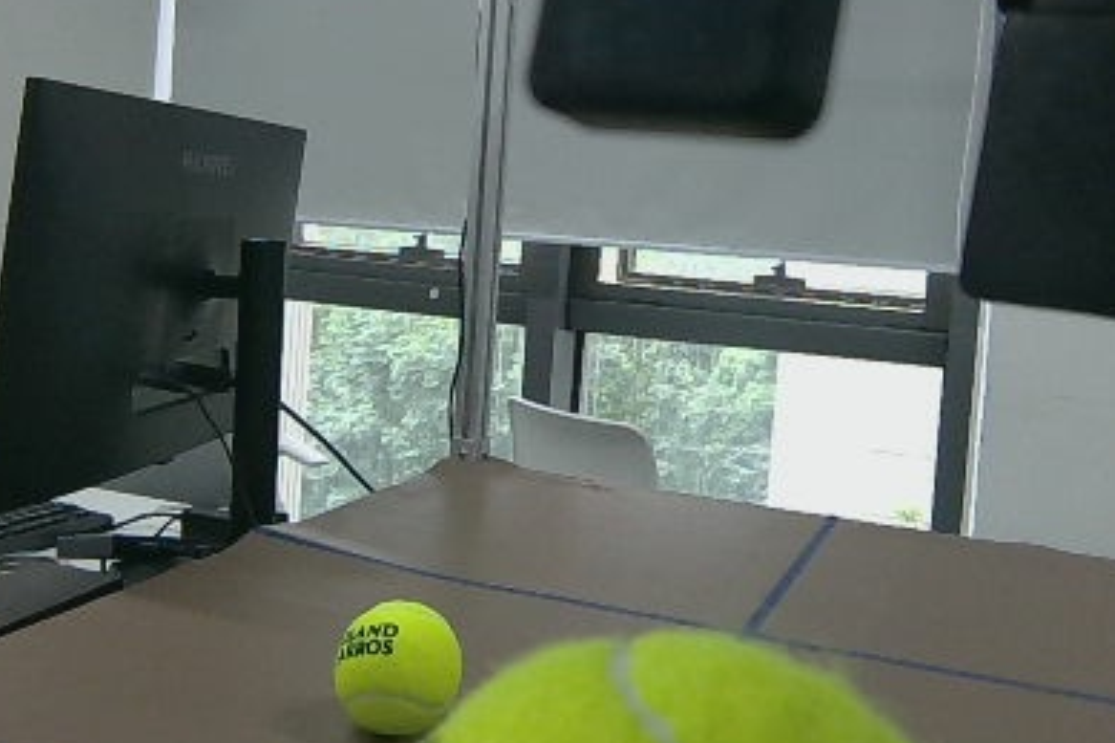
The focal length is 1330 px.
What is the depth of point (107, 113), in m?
1.02
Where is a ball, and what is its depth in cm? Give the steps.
Pixel: (396, 658)
Endpoints: (396, 600), (396, 732)
Apparent size = 732 - 600 = 132 px
Real size ~ 6.6 cm
Depth = focal length * real size / apparent size = 1330 * 6.6 / 132 = 66.5 cm
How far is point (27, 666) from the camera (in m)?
0.75
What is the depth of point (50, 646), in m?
0.79
